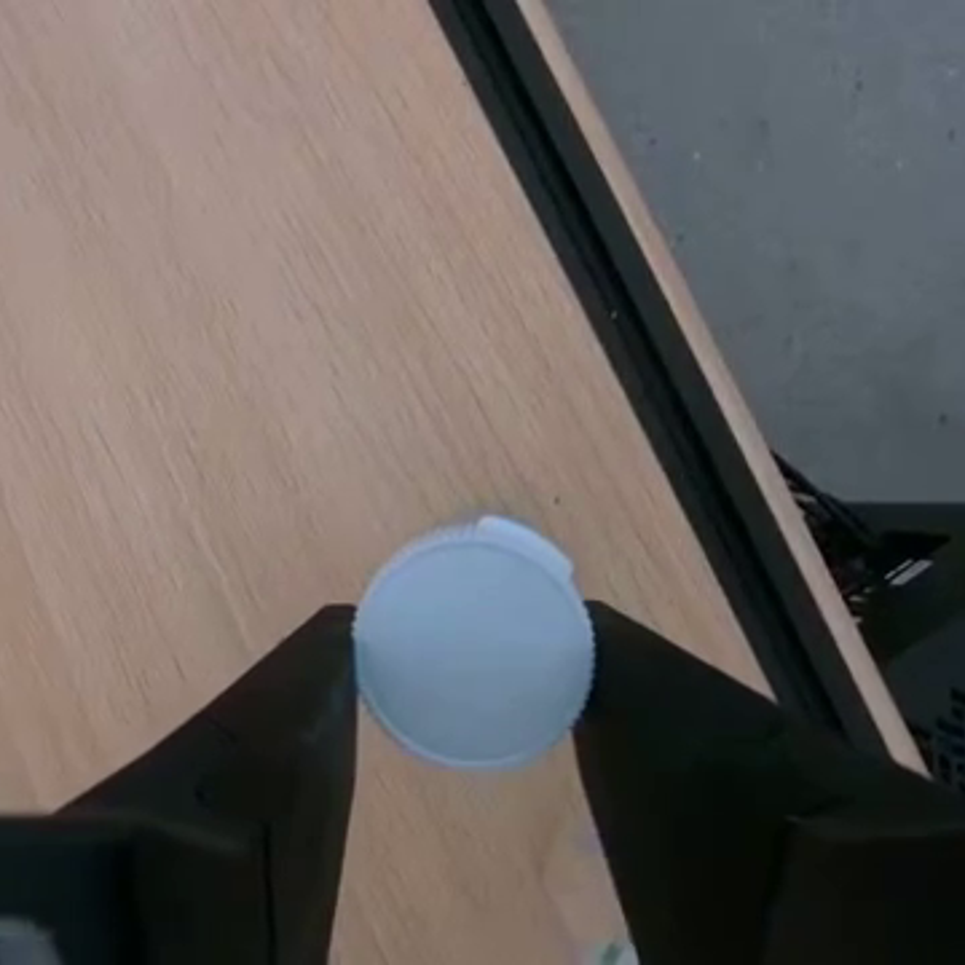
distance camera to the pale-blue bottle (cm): 9.1
